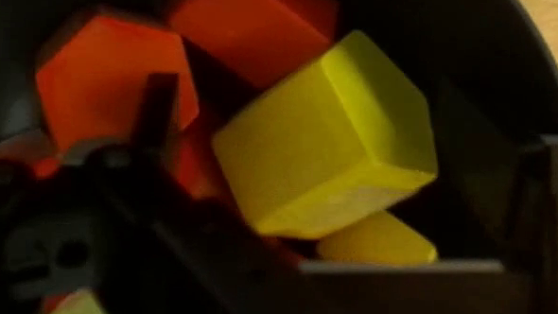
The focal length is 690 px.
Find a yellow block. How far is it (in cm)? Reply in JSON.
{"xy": [324, 150], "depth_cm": 15.5}
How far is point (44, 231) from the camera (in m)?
0.11
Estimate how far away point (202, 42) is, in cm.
16.9
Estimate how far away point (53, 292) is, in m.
0.12
